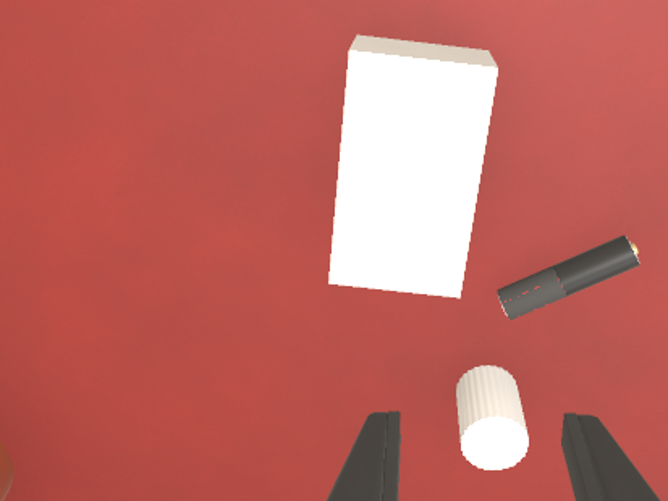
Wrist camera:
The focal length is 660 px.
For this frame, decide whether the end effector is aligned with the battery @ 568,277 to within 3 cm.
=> No
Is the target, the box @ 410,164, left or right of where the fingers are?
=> Left
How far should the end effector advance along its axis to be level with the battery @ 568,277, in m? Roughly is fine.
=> 0.10 m
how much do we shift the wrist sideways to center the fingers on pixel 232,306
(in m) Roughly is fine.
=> 0.07 m to the left
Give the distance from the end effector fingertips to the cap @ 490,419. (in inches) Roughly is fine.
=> 5 in
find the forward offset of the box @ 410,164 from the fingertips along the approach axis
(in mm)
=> 88 mm
